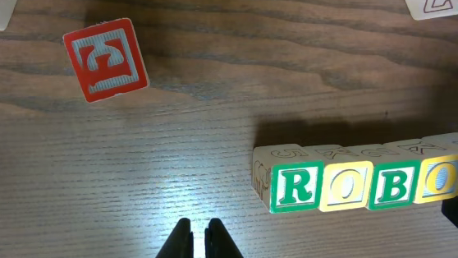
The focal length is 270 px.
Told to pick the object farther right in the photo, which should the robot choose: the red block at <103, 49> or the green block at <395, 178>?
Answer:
The green block
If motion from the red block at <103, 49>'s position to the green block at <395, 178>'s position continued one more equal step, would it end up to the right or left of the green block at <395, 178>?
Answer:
Right
